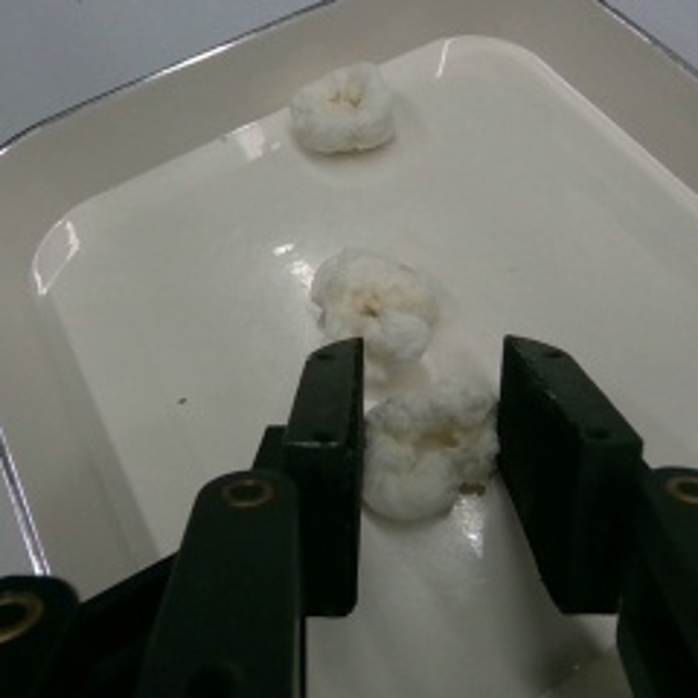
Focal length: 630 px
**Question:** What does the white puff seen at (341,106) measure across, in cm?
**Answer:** My estimate is 2.3 centimetres.

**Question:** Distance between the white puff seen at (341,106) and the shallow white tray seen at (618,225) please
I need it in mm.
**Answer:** roughly 66 millimetres

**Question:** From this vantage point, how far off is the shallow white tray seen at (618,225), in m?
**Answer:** Roughly 0.134 metres.

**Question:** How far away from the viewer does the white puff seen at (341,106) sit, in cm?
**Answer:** It's about 14.3 centimetres away.

